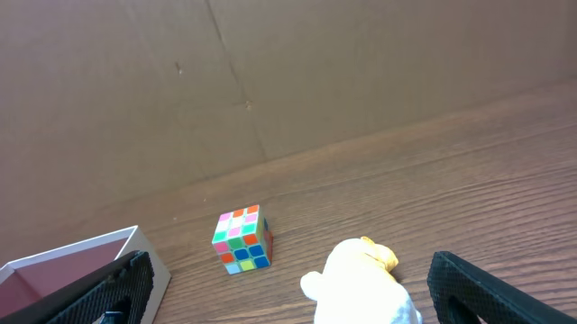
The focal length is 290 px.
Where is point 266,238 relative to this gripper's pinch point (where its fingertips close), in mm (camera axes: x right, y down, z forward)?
(-25, 64, 279)

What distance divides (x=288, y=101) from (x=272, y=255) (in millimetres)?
317

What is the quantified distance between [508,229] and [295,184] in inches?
11.97

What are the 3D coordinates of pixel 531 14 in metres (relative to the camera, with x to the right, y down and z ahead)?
(0.430, -0.256, 0.508)

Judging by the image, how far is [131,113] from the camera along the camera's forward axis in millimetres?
594

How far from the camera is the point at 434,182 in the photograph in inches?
15.91

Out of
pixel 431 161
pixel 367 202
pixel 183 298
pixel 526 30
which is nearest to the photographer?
pixel 183 298

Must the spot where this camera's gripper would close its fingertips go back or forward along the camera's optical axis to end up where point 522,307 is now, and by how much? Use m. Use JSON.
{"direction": "back", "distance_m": 0.035}

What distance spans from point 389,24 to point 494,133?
0.256 meters

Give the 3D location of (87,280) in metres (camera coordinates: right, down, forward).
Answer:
(-0.048, 0.029, 0.071)

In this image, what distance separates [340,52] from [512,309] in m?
0.536

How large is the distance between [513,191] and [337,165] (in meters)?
0.258

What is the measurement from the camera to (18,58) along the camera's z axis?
550 mm

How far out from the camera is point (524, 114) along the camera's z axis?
1.596ft

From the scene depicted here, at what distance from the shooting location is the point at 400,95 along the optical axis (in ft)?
1.885

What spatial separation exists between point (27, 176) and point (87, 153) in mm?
168

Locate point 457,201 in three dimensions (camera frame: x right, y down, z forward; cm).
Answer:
(21.2, 5.0, 35.9)

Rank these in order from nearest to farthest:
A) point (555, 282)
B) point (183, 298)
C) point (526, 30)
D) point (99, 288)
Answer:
point (99, 288) < point (555, 282) < point (183, 298) < point (526, 30)

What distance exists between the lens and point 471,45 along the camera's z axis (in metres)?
0.532

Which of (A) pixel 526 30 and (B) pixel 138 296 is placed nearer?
(B) pixel 138 296

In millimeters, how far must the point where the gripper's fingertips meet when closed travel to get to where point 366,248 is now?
197

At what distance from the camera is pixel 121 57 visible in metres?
0.547

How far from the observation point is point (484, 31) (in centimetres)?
52.2

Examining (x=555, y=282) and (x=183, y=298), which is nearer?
(x=555, y=282)

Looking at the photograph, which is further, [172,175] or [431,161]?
[172,175]

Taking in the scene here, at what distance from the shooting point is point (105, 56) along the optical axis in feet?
1.793

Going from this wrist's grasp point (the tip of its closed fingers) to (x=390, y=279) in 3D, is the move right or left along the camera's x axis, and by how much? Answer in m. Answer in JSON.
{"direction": "right", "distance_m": 0.076}
